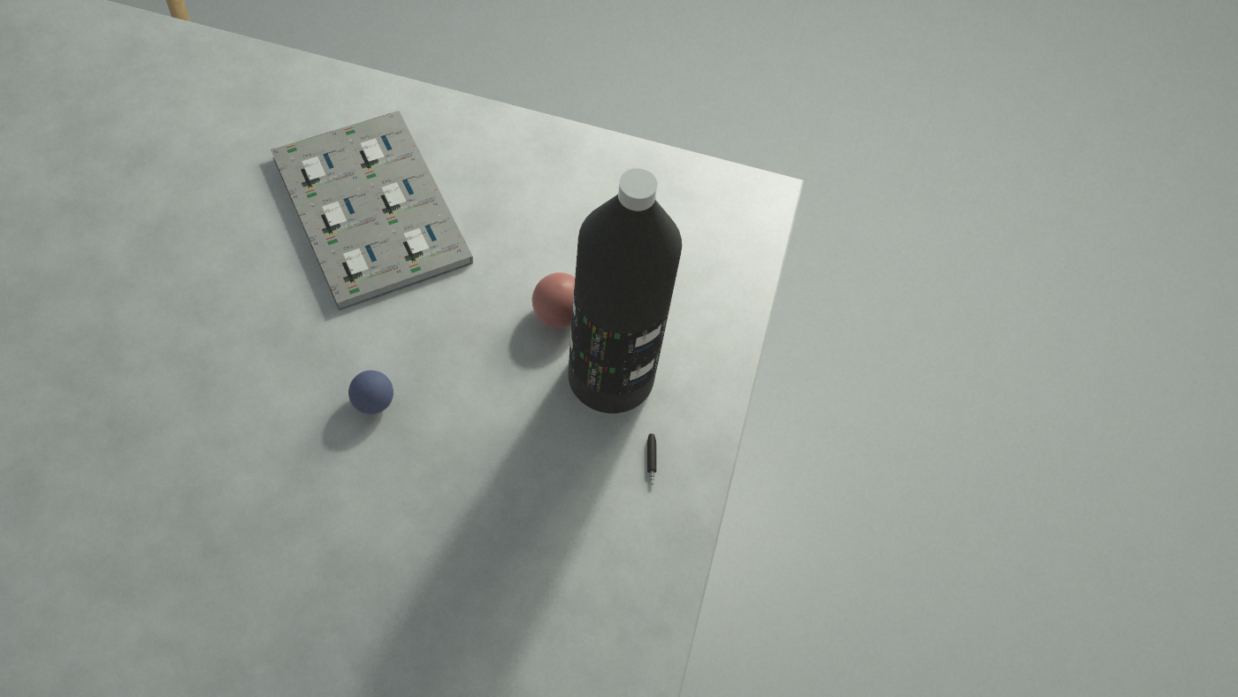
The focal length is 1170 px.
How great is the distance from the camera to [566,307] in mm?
1165

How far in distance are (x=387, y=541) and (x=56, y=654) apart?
29.3 centimetres

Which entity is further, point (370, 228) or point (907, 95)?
point (907, 95)

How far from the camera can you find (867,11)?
2.506m

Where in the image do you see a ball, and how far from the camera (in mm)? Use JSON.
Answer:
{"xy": [370, 392], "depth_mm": 1109}

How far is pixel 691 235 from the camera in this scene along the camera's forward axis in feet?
4.198

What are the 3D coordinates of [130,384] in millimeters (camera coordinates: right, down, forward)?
(-476, 35, 1139)

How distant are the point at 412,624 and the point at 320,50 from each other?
1.597 metres

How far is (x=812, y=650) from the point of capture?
1.795 metres

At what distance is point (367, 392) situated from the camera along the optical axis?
110.9 centimetres

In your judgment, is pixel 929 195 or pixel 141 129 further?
pixel 929 195

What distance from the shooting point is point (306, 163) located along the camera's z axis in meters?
1.272

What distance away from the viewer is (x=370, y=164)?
1277mm

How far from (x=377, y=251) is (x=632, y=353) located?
32.7 centimetres

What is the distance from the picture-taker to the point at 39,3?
1.379 meters

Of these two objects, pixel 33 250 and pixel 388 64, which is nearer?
pixel 33 250

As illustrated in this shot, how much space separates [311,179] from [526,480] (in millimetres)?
418

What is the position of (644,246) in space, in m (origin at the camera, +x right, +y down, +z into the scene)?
(0.020, -0.083, 0.945)
